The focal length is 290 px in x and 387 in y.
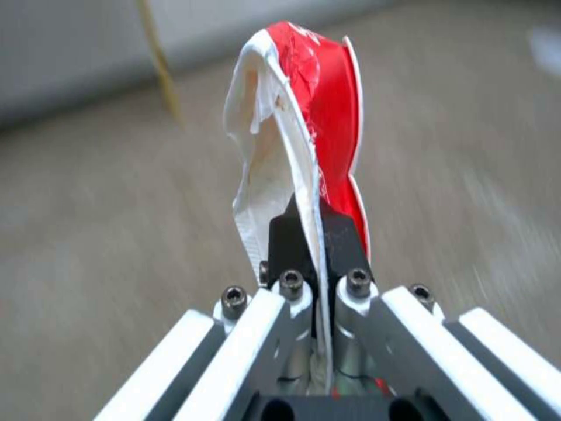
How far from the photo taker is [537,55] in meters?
0.965

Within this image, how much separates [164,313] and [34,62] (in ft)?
4.013

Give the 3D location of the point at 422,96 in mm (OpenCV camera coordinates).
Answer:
(445, -272, 903)

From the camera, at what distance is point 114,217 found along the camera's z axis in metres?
0.717

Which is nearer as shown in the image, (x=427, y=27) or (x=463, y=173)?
(x=463, y=173)

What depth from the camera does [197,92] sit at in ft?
3.841

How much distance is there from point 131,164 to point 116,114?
1.257ft

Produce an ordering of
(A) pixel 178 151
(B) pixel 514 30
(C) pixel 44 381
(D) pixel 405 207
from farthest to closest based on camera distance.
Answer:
(B) pixel 514 30, (A) pixel 178 151, (D) pixel 405 207, (C) pixel 44 381

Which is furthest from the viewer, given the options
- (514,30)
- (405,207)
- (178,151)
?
(514,30)

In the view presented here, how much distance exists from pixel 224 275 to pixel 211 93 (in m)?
0.754

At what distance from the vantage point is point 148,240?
2.135 feet

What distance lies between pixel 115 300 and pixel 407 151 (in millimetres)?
715

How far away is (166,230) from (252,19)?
1.078 meters

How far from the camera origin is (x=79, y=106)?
126.6cm

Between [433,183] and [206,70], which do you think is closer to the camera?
[433,183]

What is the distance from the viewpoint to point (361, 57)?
3.856 ft

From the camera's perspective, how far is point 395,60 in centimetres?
111.1

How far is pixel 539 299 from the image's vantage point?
44.8 cm

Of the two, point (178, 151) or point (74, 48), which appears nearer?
point (178, 151)

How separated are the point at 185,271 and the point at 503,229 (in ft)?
2.035

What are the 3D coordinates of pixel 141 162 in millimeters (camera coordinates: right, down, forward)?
(-429, -113, 875)

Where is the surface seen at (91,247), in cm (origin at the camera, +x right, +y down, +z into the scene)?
(-43.9, 6.2, 65.7)

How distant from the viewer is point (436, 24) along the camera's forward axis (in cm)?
130.4
